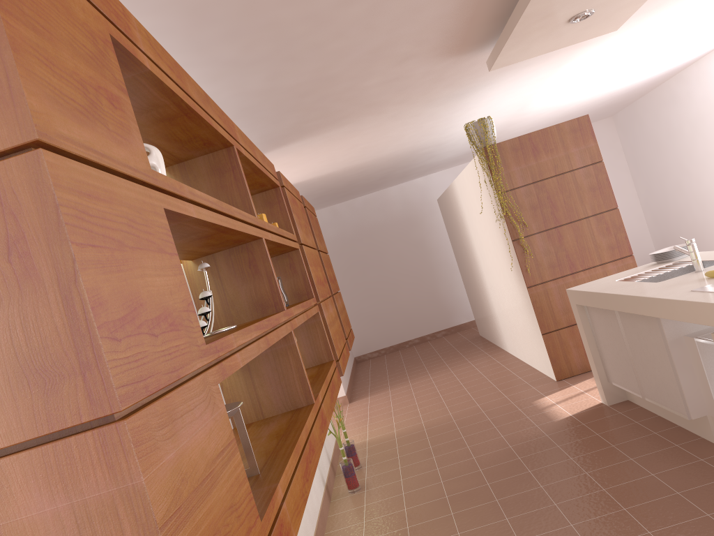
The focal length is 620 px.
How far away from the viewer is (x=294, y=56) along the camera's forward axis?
10.6ft

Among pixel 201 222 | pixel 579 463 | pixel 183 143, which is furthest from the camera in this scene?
pixel 579 463

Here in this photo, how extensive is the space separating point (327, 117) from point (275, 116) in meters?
0.55

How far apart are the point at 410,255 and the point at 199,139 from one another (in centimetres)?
792

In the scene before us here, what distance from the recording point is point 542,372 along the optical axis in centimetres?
548

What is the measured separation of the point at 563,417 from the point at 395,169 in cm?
476

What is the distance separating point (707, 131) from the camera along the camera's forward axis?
738cm

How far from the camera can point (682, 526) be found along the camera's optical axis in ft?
7.87

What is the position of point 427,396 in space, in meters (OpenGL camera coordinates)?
(0.68, -1.24, -5.97)

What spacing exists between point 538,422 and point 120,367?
12.6ft

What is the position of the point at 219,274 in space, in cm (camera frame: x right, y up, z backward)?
(-48, -2, -217)

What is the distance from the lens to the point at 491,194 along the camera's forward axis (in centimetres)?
525

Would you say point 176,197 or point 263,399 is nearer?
point 176,197

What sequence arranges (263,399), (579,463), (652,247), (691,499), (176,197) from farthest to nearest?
(652,247) → (579,463) → (691,499) → (263,399) → (176,197)

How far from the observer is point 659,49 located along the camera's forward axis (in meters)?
5.89

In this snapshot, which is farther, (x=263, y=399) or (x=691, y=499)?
(x=691, y=499)

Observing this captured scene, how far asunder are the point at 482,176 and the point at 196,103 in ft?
13.0

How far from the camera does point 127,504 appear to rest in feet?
2.41

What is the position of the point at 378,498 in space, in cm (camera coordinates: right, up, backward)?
(13, -138, -370)

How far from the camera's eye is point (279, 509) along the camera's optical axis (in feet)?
4.29

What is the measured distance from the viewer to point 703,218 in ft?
26.4

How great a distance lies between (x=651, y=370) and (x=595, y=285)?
0.78 metres

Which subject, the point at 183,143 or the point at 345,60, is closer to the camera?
the point at 183,143
